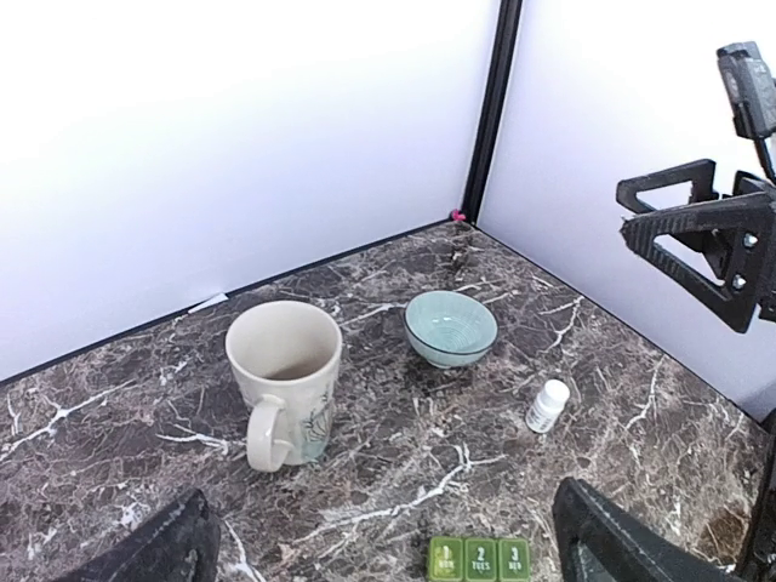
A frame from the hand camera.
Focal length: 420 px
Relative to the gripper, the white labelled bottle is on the right.
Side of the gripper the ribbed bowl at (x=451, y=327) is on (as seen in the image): right
